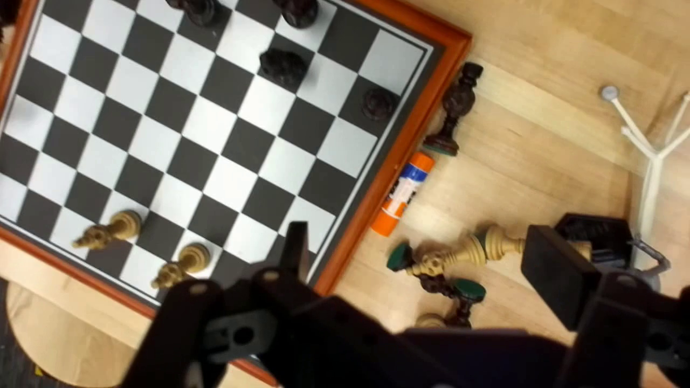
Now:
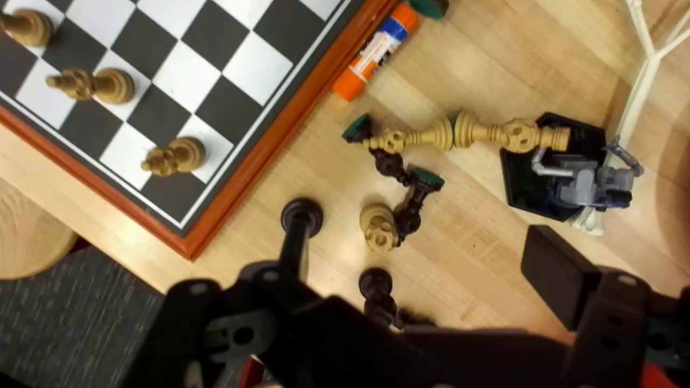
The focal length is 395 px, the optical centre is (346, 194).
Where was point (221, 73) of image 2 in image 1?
[277, 233]
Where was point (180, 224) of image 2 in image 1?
hidden
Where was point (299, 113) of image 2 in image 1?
[347, 252]
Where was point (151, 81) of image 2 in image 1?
[222, 248]
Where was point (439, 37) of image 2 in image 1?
[456, 167]
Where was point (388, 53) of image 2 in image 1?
[414, 192]
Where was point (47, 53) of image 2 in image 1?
[139, 240]
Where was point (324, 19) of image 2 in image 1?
[355, 177]
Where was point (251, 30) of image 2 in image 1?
[296, 195]
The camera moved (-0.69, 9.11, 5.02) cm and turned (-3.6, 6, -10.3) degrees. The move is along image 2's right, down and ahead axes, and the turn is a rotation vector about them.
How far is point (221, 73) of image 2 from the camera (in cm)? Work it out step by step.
Match in image 1: (277, 233)
Lens distortion: small
Corrected for the turn = (277, 233) rotated by (3.6, -6, 10.3) degrees = (230, 192)
Disparity in y = 192 - 73 = 119 px
Pixels from centre = 192 - 194 = -2 px
Depth = (focal length · move down - pixels from centre · move ahead) / disparity = (395 · 9.11 - (-2) · 5.02) / 119 = (3598.45 - (-10.04)) / 119 = 3608.49 / 119 = 30.3 cm
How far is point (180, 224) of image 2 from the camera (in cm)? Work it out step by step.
Match in image 1: hidden, so can't triangulate
Depth by eye ≈ 33.2 cm
